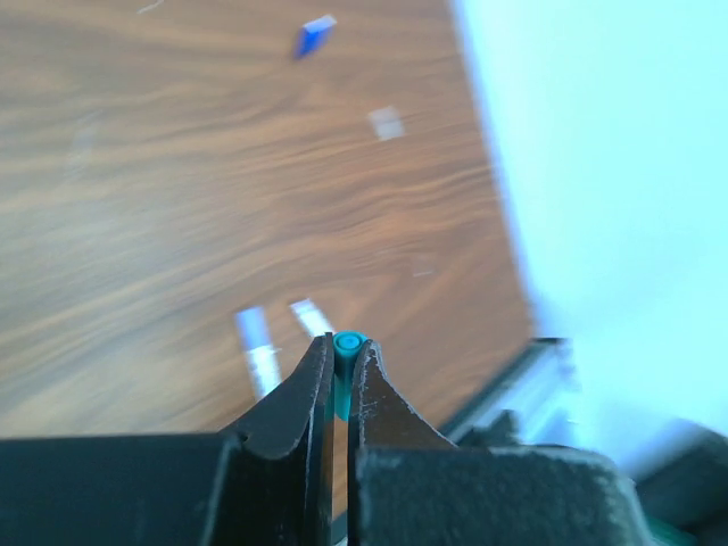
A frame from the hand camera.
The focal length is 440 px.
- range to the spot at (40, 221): 260 millimetres.
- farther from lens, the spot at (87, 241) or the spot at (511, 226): The spot at (511, 226).
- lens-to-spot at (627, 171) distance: 589 millimetres.
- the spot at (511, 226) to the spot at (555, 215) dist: 77 millimetres.
